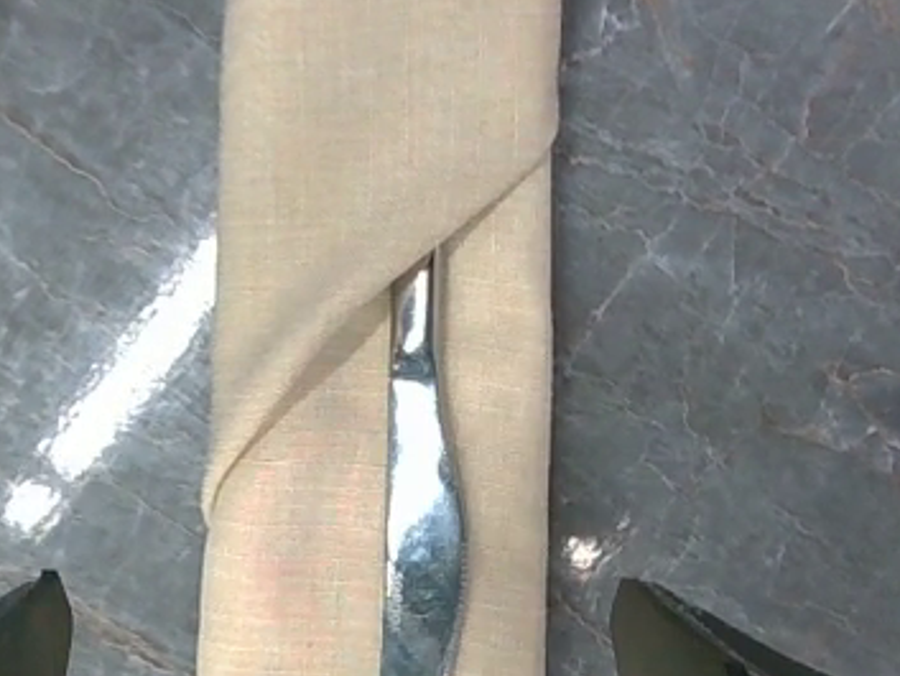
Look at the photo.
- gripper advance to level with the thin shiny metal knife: 8.4cm.
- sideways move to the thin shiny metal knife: Right by 2.1cm.
